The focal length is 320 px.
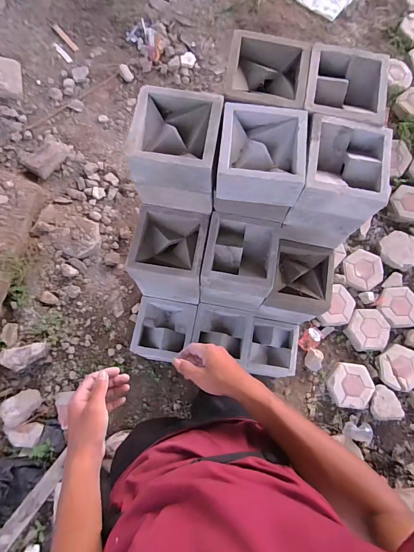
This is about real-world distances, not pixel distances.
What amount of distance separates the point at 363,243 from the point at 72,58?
191.1 cm

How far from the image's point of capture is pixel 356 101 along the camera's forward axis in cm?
85.3

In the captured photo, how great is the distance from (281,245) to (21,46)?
191.4cm

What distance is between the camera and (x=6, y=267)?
4.414 ft

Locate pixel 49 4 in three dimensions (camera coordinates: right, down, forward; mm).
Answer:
(-881, -1516, 2007)

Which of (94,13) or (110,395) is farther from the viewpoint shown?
(94,13)

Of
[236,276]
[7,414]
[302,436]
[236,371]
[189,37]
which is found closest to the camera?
[302,436]

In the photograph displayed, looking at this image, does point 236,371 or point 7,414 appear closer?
point 236,371

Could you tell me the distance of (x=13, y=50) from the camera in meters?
1.911

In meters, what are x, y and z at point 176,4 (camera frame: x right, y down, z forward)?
(-0.166, -1.570, 2.027)

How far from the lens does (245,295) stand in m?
0.944

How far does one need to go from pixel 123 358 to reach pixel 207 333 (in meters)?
0.519

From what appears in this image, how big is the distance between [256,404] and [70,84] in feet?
6.839

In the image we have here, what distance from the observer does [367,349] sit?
1471mm

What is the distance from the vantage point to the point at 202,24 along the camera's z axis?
1.998 metres

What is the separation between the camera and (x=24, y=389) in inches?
53.59

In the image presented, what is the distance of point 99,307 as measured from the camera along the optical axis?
5.050 feet

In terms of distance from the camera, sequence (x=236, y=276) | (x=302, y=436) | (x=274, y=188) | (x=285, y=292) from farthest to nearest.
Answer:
(x=285, y=292) → (x=236, y=276) → (x=274, y=188) → (x=302, y=436)

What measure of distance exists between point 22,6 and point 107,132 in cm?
84.8

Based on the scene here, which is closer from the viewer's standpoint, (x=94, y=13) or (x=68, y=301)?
(x=68, y=301)

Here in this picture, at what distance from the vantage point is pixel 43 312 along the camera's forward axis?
148.2 cm

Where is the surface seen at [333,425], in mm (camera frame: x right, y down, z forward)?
(585, 693, 1390)

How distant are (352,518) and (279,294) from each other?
69.8 cm
